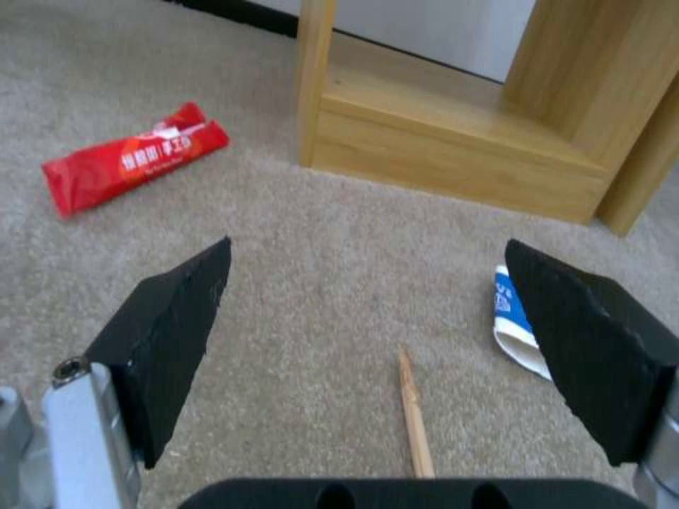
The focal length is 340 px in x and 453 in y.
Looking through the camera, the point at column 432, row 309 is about 437 millimetres away.
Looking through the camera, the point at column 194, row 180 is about 472 millimetres away.
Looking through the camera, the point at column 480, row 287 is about 491 millimetres away.
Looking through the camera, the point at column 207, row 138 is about 514 millimetres away.
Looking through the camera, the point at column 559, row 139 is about 729 millimetres away.
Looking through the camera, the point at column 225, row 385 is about 307 millimetres away.
